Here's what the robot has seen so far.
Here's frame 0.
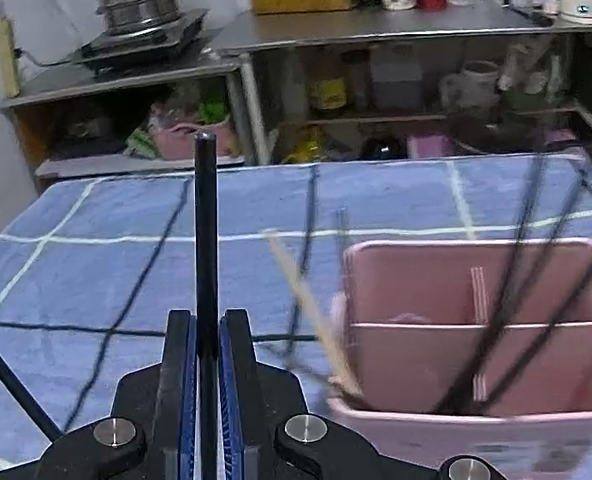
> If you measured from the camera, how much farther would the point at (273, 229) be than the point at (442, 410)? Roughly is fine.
11 inches
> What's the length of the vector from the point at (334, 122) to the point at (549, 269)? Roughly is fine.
55 inches
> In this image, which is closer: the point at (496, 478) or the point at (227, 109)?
the point at (496, 478)
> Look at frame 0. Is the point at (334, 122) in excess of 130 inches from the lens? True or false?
false
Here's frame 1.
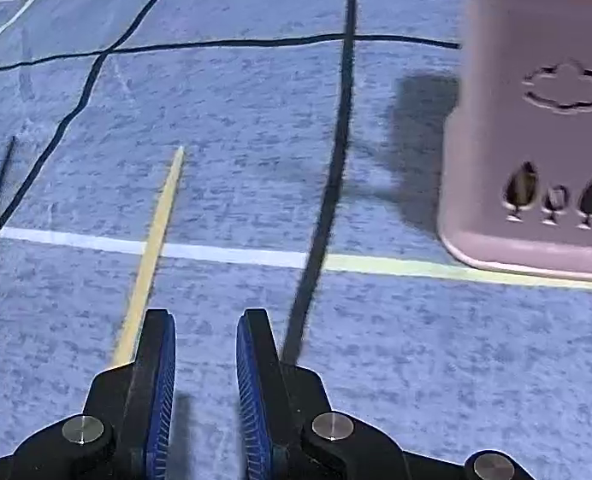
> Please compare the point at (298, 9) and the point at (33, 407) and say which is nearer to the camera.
the point at (33, 407)
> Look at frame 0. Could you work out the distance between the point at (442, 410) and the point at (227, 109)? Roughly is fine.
47 inches
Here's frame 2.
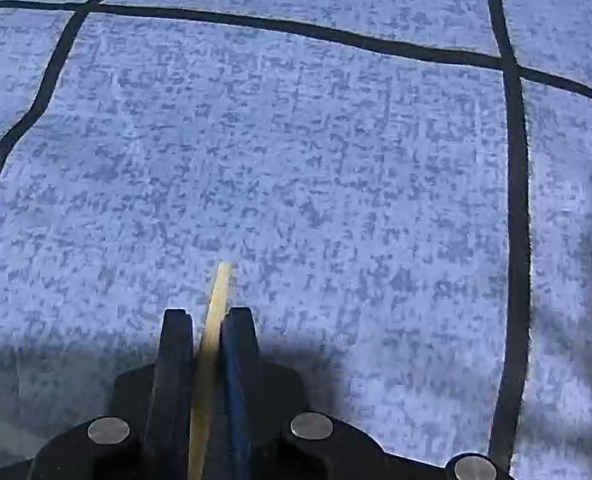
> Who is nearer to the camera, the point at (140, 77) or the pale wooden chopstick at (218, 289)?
the pale wooden chopstick at (218, 289)
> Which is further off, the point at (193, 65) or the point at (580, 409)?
the point at (193, 65)
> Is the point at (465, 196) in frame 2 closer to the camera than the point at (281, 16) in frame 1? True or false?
true
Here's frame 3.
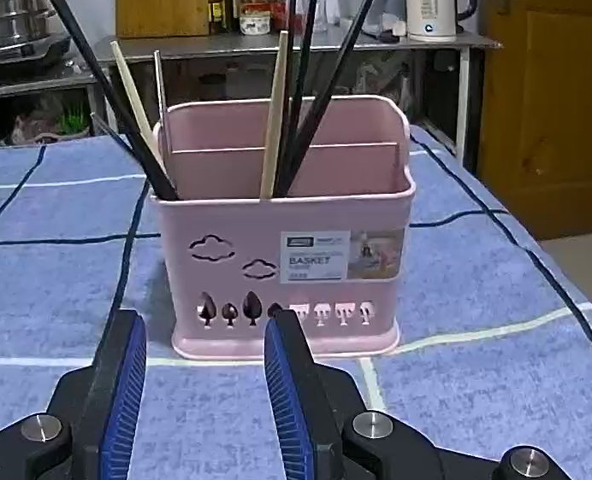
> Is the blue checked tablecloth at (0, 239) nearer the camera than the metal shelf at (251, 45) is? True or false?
true
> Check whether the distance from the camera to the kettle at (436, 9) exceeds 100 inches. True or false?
false
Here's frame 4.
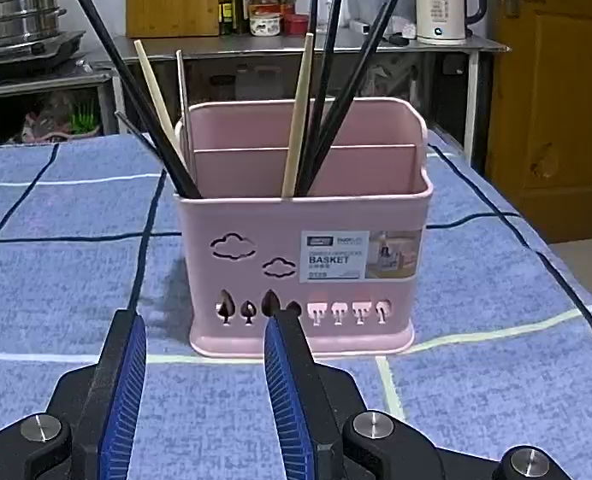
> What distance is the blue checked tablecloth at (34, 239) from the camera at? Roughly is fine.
18 inches
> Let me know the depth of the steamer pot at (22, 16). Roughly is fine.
50 inches
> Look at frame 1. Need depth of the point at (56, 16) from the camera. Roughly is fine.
16 inches
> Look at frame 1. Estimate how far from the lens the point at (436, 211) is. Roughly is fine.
8 inches
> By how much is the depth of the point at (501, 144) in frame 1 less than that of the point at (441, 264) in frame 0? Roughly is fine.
5 inches
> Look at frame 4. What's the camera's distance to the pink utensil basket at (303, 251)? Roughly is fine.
12 inches
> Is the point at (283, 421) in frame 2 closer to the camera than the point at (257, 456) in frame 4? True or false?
true
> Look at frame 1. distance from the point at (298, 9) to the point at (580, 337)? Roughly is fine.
11 inches
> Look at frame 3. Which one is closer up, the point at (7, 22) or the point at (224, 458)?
the point at (224, 458)
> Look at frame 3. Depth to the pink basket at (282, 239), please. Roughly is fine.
11 inches
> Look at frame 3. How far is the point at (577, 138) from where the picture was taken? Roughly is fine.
65 inches
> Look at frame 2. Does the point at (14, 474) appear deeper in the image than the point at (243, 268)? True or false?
false
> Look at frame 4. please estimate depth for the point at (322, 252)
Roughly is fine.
12 inches
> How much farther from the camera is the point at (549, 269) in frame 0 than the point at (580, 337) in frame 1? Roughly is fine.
4 inches
